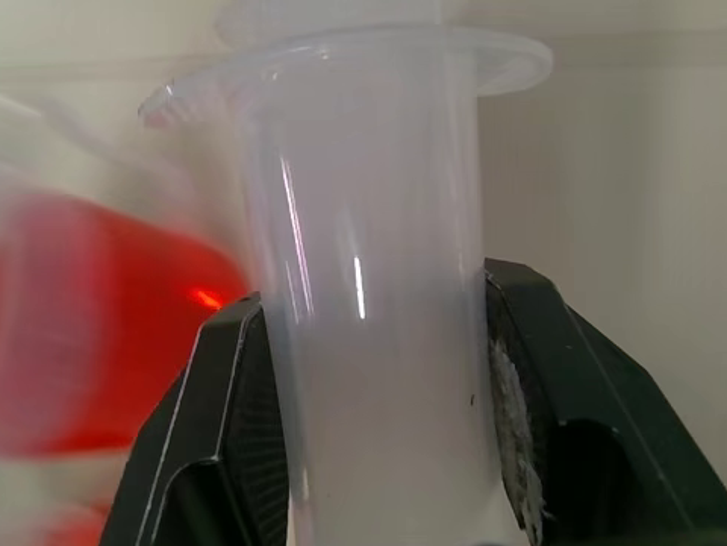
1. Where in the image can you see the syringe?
x=370, y=360
